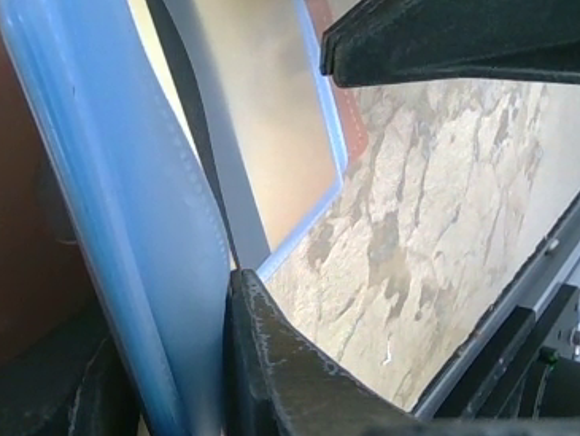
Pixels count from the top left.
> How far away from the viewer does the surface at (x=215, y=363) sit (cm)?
About 11.4 cm.
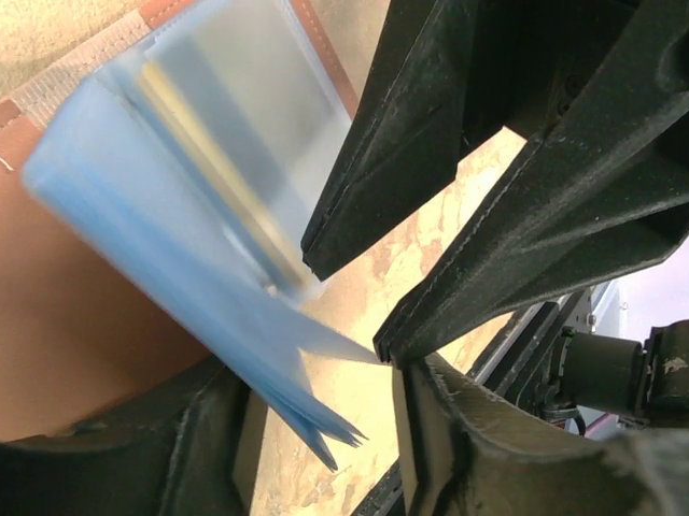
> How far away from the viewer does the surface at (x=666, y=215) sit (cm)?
About 11.2 cm.
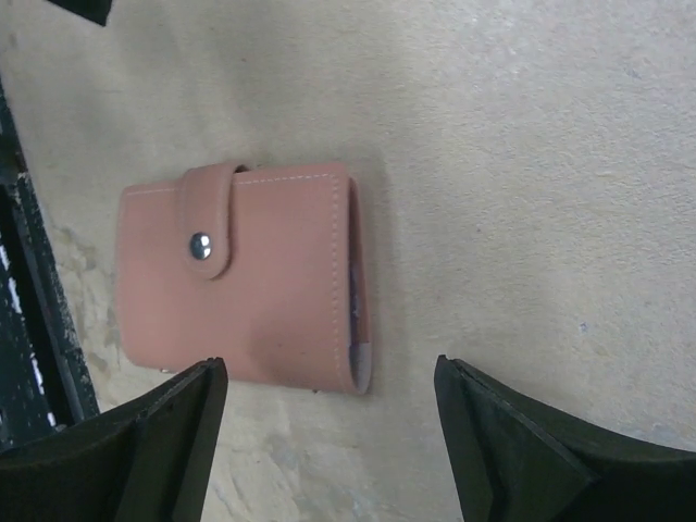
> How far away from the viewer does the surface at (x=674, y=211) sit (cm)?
About 12.9 cm.
